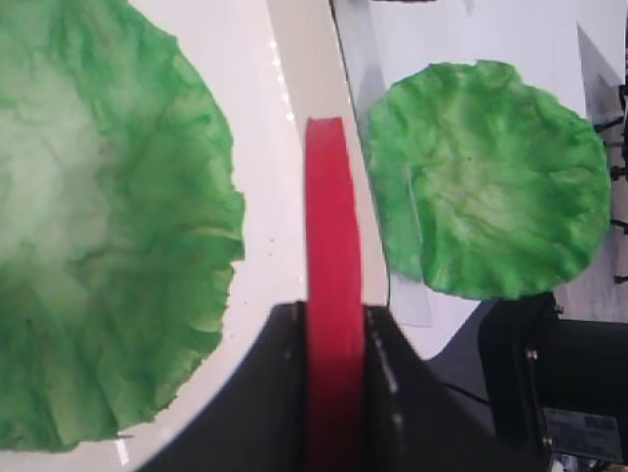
[INFO] viewer distance to the slice near [332, 317]: 10 centimetres
[INFO] closer: the spot at pixel [344, 260] or the spot at pixel [74, 257]: the spot at pixel [344, 260]
[INFO] the spot at pixel [112, 36] camera depth: 17 centimetres
